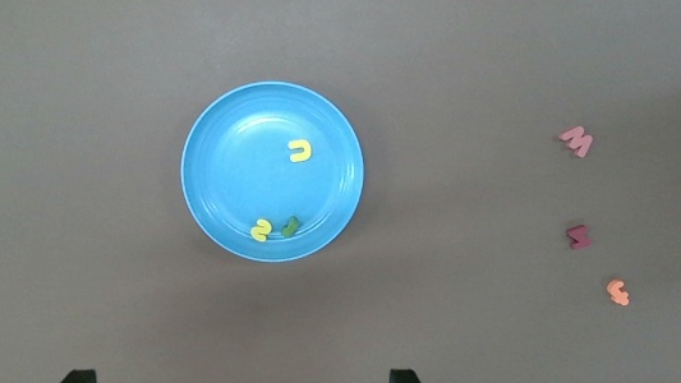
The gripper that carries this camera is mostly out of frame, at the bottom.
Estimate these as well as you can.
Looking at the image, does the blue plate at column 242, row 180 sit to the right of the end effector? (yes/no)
no
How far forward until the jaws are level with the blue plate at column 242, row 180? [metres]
0.399 m
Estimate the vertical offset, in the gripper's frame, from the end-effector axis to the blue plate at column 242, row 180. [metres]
0.042 m up
